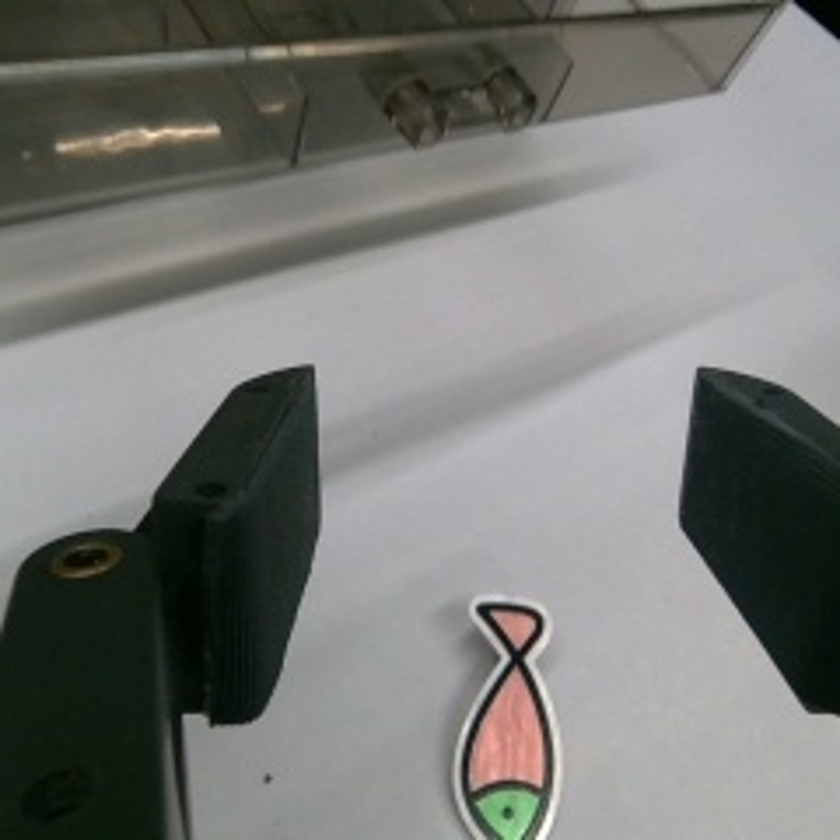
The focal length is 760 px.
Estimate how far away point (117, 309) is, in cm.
20.7
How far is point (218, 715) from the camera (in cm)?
7.6
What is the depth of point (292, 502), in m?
0.090
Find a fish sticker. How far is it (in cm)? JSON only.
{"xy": [505, 771], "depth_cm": 17.0}
